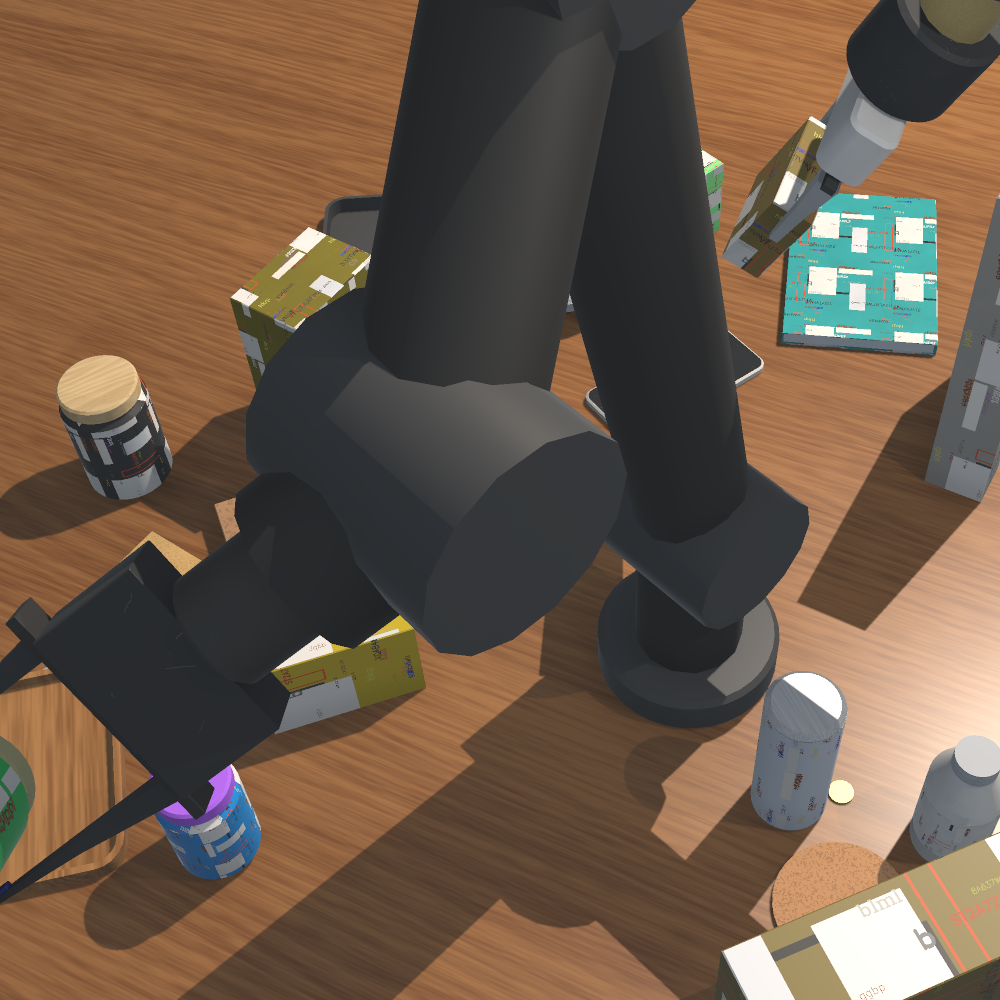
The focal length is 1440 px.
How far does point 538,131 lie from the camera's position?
1.724 feet

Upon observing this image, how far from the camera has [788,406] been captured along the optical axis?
1.266 metres

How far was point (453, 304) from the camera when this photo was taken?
20.82 inches

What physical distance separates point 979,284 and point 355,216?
0.665 m

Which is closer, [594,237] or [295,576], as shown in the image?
[295,576]

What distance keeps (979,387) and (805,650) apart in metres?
0.240

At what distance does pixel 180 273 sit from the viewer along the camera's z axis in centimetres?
142.9

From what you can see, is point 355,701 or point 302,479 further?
point 355,701

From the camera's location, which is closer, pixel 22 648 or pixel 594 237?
pixel 22 648

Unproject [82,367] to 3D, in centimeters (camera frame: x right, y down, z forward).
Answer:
(-34.5, -11.0, 119.4)

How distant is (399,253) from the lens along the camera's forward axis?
1.765ft

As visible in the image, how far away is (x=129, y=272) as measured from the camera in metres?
1.435

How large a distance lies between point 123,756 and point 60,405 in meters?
0.292

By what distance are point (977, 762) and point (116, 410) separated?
70.5 centimetres

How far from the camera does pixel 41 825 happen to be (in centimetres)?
105.6

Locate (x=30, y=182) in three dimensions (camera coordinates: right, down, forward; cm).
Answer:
(-49.9, -33.8, 153.6)

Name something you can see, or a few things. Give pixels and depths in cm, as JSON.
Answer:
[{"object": "can", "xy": [797, 749], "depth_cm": 92.4}, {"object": "bottle", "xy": [958, 798], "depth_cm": 92.9}]

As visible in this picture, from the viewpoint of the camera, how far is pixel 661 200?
663mm
